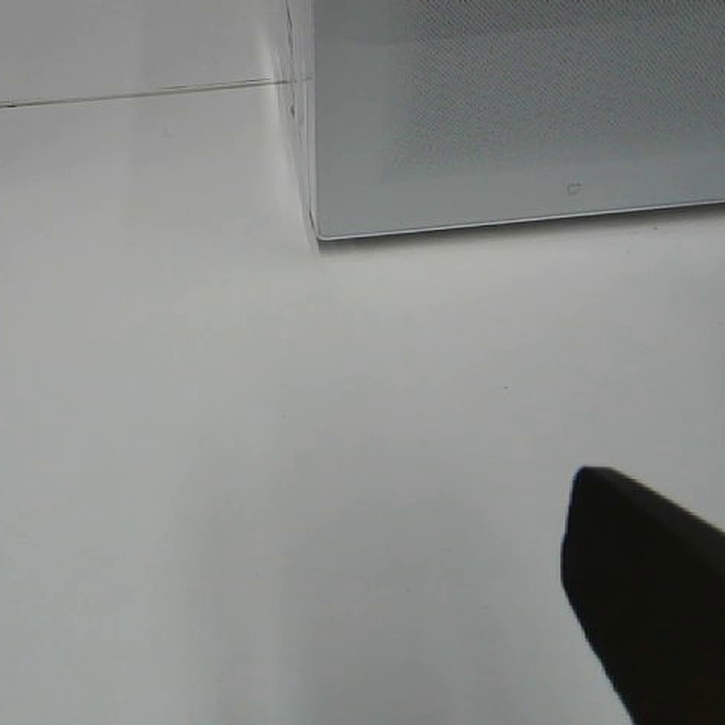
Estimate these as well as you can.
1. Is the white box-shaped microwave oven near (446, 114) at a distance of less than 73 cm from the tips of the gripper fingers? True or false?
true
